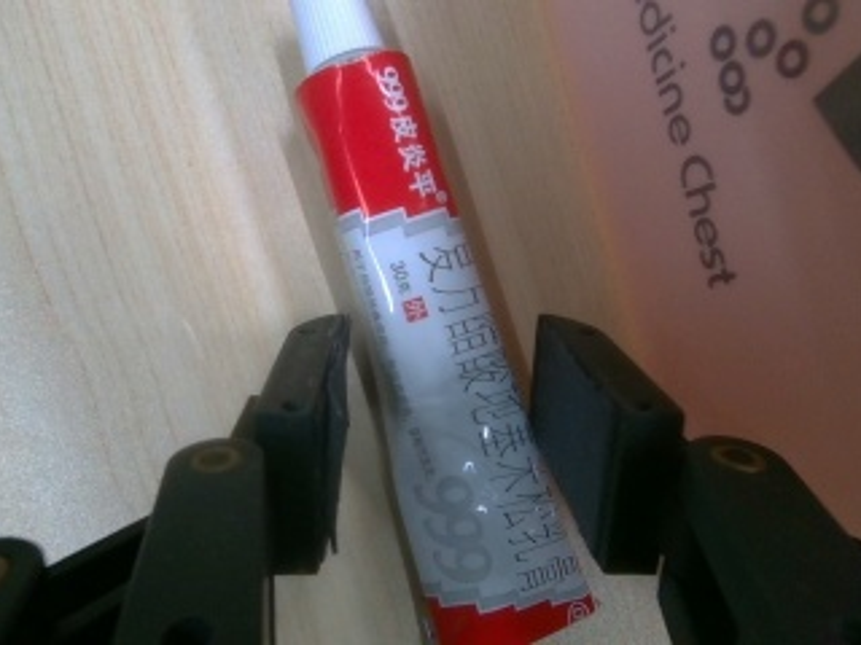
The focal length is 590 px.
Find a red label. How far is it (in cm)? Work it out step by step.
Location: (361, 103)
Edges: (349, 64), (394, 207)
Apparent size = sqrt((394 - 349)^2 + (207 - 64)^2) = 150 px
Real size: about 2.4 cm
Distance = focal length * real size / apparent size = 590 * 2.4 / 150 = 9.4 cm
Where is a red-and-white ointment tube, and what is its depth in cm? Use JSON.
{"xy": [493, 554], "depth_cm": 10.3}
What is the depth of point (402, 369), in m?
0.102
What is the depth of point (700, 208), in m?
0.087
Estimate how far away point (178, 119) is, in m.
0.113
